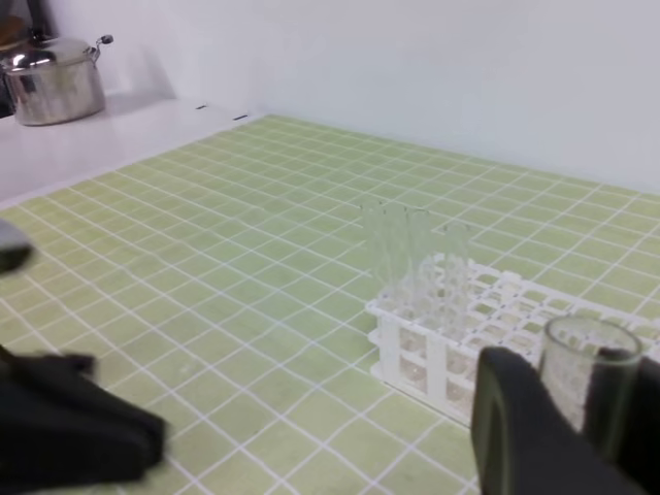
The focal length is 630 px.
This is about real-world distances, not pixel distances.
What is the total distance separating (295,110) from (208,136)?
0.543 ft

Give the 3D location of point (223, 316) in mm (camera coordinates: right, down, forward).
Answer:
(-91, 48, 597)

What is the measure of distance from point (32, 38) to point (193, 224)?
0.808 m

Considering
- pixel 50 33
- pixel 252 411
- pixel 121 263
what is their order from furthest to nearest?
1. pixel 50 33
2. pixel 121 263
3. pixel 252 411

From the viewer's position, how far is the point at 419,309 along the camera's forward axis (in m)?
0.446

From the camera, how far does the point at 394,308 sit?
17.95 inches

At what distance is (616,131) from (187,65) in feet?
2.953

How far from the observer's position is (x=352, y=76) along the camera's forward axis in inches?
39.74

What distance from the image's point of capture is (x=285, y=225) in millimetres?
761

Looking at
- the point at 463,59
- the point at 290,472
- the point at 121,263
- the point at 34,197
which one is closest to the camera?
the point at 290,472

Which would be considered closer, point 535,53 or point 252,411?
point 252,411

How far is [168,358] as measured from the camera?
0.547 metres

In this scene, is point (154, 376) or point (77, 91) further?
point (77, 91)

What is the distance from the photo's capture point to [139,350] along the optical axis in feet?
1.839

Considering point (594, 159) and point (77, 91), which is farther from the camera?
point (77, 91)

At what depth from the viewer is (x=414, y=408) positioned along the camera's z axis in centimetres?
46.4

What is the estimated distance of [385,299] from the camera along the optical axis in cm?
46.0

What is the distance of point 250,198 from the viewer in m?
0.843

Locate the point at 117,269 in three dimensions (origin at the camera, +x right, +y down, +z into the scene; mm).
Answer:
(-224, 5, 699)

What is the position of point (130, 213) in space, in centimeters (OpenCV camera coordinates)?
(-25.0, -6.8, 83.3)

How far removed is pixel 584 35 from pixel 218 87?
764 mm

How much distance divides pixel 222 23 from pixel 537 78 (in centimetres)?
64.5

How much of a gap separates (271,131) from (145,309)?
55.8cm
